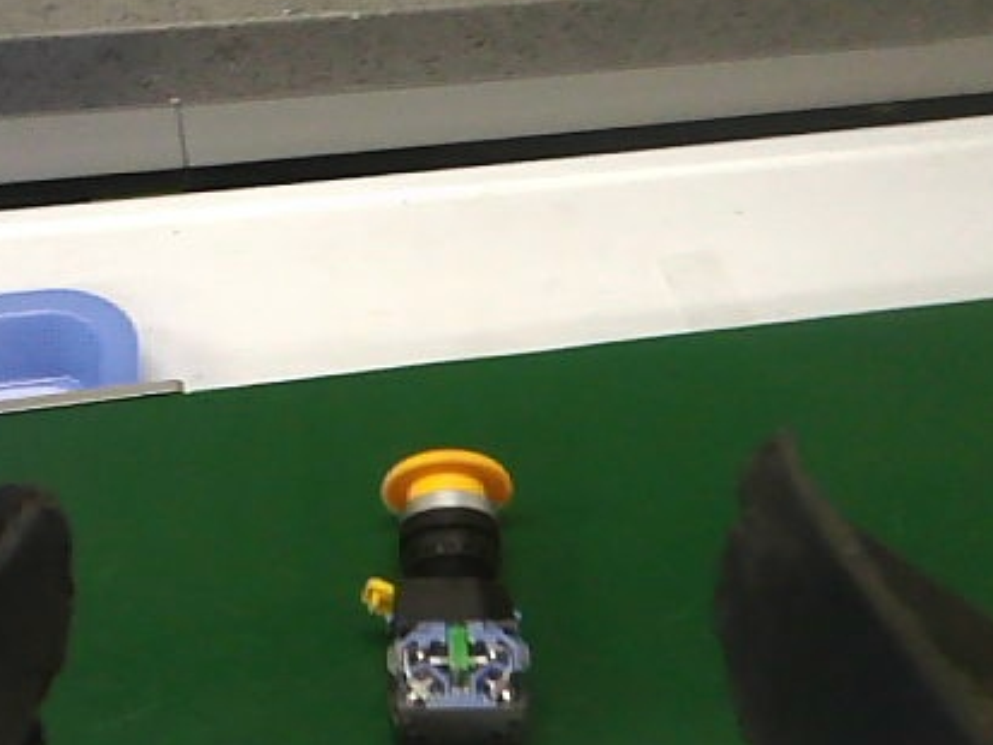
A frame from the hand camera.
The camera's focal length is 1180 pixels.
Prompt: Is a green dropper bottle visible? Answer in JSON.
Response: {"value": false}

